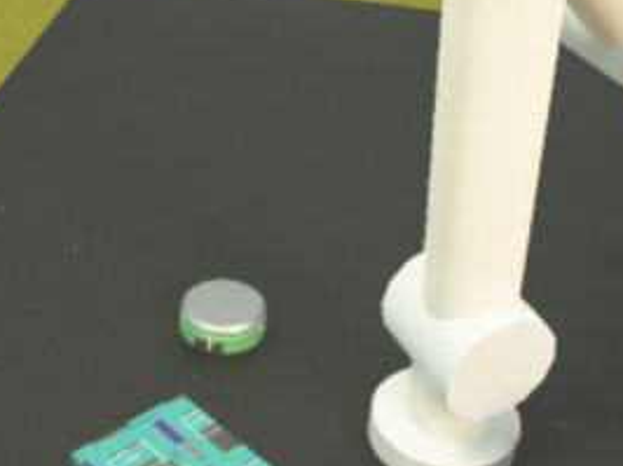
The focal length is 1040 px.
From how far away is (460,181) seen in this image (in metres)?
0.76

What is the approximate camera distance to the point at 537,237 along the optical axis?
49.53 inches

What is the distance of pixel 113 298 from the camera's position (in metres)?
1.08

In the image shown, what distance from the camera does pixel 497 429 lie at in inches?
36.15

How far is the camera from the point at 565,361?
106.4 centimetres

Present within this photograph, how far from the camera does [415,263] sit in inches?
34.77

